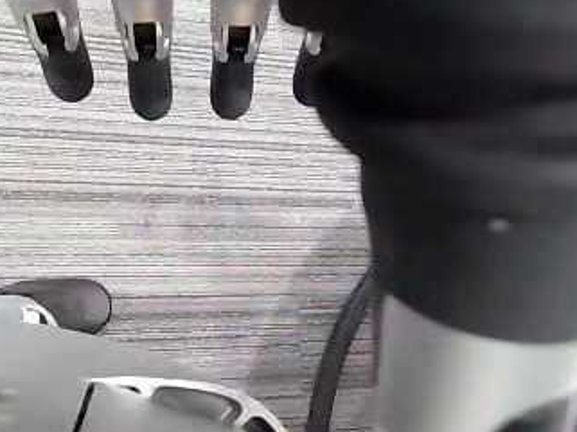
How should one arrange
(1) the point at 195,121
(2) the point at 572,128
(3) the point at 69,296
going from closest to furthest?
(2) the point at 572,128 < (3) the point at 69,296 < (1) the point at 195,121

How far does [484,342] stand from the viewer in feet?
0.218

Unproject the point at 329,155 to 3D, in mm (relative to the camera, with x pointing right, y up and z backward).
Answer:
(49, 75, -699)

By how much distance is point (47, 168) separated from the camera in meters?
0.553

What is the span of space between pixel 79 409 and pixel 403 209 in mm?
79

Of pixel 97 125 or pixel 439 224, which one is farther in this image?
pixel 97 125

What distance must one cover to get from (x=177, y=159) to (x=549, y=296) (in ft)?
1.897

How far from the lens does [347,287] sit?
26.50 inches

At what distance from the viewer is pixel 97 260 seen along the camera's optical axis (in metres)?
0.555

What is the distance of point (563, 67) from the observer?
0.171ft

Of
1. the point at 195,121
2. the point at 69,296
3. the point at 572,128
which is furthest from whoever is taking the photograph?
the point at 195,121

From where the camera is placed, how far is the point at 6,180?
53.4 cm

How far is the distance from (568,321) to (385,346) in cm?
2.2

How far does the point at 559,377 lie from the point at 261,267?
566 millimetres

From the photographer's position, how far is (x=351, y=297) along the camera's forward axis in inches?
26.49

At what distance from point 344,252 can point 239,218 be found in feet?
0.454

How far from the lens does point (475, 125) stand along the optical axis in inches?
2.19

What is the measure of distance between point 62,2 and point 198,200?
1.564 feet

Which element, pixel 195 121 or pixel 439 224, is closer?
pixel 439 224

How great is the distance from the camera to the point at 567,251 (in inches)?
2.35

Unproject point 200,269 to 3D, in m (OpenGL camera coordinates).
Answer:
(-0.099, -0.060, -0.599)

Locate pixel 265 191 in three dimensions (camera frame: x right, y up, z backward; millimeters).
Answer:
(-29, 28, -651)

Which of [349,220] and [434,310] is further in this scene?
[349,220]
